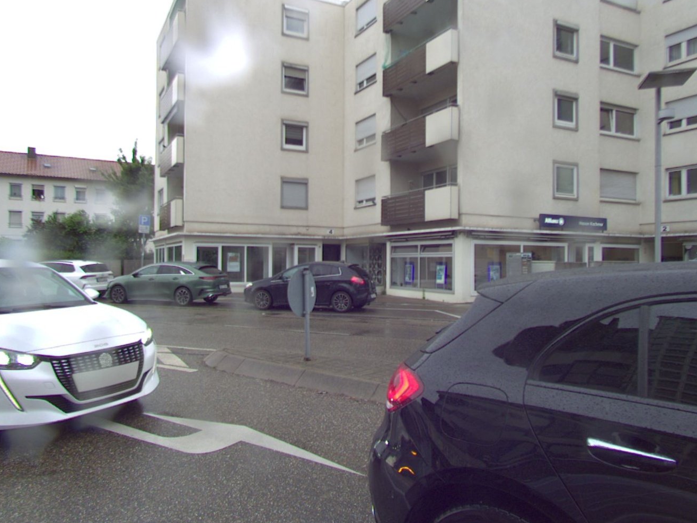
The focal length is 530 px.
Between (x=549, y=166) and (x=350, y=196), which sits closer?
(x=549, y=166)

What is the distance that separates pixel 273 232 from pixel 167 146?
7.78 meters

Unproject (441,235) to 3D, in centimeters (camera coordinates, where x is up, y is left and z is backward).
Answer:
(95, -341, -1968)

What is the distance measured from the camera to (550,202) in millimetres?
21096

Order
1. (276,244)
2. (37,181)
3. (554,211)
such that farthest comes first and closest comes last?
(37,181) → (276,244) → (554,211)

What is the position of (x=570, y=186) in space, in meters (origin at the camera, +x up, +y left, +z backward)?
(2.91, -8.89, -21.60)

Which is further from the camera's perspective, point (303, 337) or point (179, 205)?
point (179, 205)

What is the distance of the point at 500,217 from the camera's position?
784 inches

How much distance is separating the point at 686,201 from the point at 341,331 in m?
17.9

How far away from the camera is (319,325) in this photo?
41.8 ft

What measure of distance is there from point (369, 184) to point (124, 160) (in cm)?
2116

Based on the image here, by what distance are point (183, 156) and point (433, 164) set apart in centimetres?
1110

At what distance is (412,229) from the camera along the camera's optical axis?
21.7 metres

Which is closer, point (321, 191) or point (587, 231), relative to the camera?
point (587, 231)

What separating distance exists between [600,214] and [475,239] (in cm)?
690

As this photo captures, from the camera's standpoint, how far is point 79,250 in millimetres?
35535

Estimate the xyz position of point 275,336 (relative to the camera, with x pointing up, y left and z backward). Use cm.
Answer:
(-142, 143, -1033)

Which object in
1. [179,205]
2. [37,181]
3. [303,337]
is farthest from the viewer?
[37,181]

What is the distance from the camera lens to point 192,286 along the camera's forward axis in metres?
17.1

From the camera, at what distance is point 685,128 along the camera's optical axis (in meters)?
22.2

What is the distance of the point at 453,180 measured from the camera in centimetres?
2236

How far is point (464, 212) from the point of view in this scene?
1901cm

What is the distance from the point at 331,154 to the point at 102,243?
19091mm
